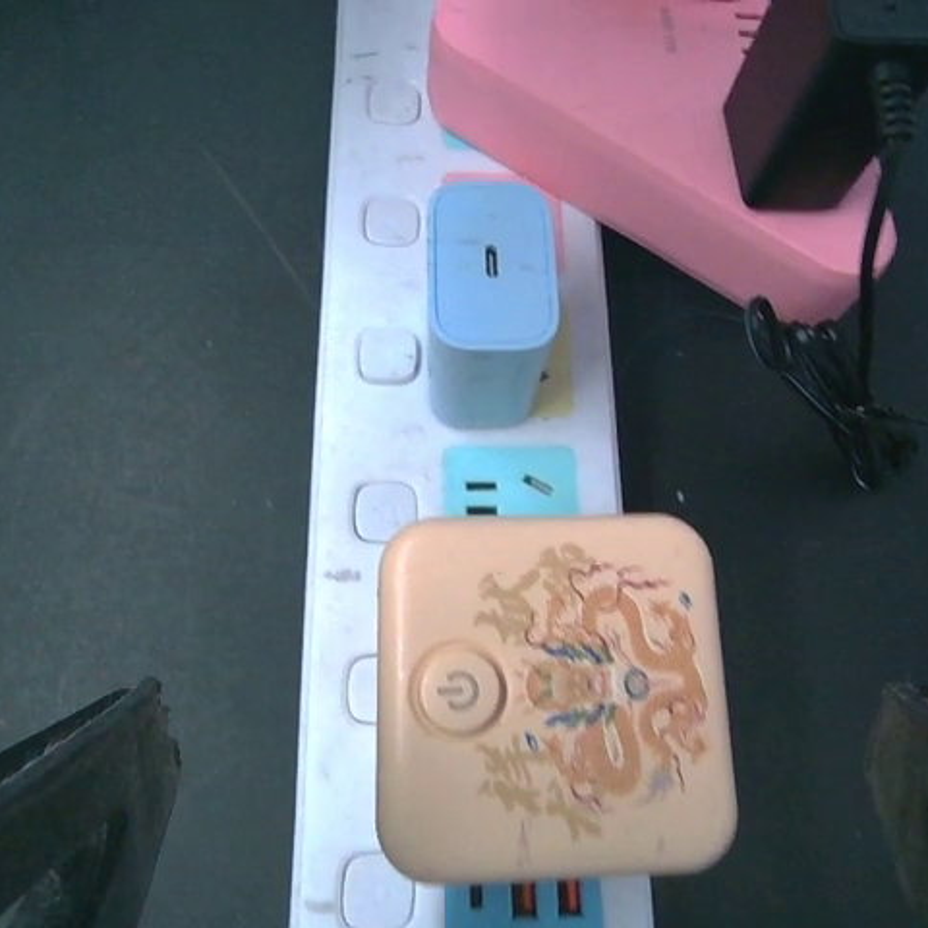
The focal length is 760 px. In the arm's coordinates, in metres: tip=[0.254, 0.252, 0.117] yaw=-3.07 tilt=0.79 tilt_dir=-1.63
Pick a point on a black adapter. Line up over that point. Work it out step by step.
Black adapter: pixel (799, 107)
Where the gripper would land: (505, 729)
Offset right in the picture ≈ 0.060 m
Offset up in the picture ≈ 0.119 m
Picture right, in the arm's axes = (cos(yaw), sin(yaw)) = (cos(-3.07), sin(-3.07)) = (-0.997, -0.072)
Picture up, in the arm's axes = (-sin(yaw), cos(yaw)) = (0.072, -0.997)
Move = offset right × picture right + offset up × picture up = 0.060 × (-0.997, -0.072) + 0.119 × (0.072, -0.997) = (-0.051, -0.123) m
New position = tip + move = (0.254, 0.252) + (-0.051, -0.123) = (0.203, 0.129) m
Length of the move = √((-0.051)² + (-0.123)²) = 0.133 m
Lined up before the move (within 0.02 m)? 0.133 ≥ 0.02, so no
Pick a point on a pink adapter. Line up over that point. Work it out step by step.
Pink adapter: pixel (596, 97)
Where the gripper would land: (505, 729)
Offset right in the picture ≈ 0.027 m
Offset up in the picture ≈ 0.150 m
Picture right, in the arm's axes = (cos(yaw), sin(yaw)) = (cos(-3.07), sin(-3.07)) = (-0.997, -0.072)
Picture up, in the arm's axes = (-sin(yaw), cos(yaw)) = (0.072, -0.997)
Move = offset right × picture right + offset up × picture up = 0.027 × (-0.997, -0.072) + 0.150 × (0.072, -0.997) = (-0.016, -0.151) m
New position = tip + move = (0.254, 0.252) + (-0.016, -0.151) = (0.238, 0.101) m
Length of the move = √((-0.016)² + (-0.151)²) = 0.152 m
Lined up before the move (within 0.02 m)? 0.152 ≥ 0.02, so no
